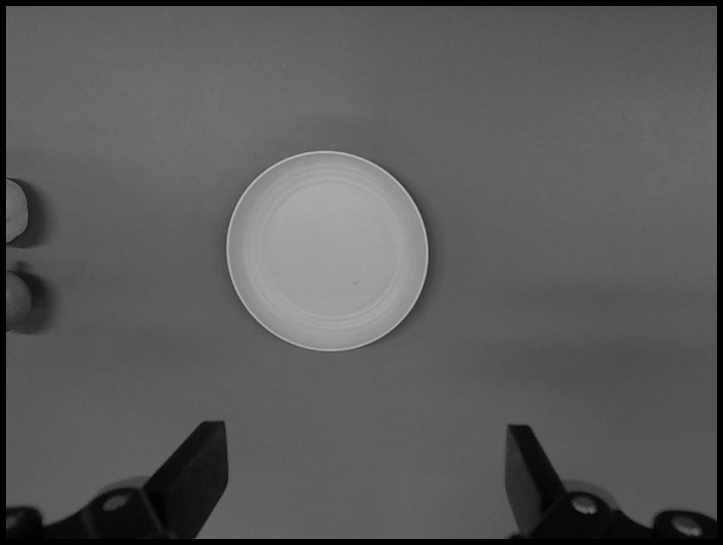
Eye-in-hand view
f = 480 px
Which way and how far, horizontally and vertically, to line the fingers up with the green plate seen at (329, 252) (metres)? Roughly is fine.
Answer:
0.07 metres left and 0.03 metres up in the gripper frame.
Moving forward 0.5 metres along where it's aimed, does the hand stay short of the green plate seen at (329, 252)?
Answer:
No.
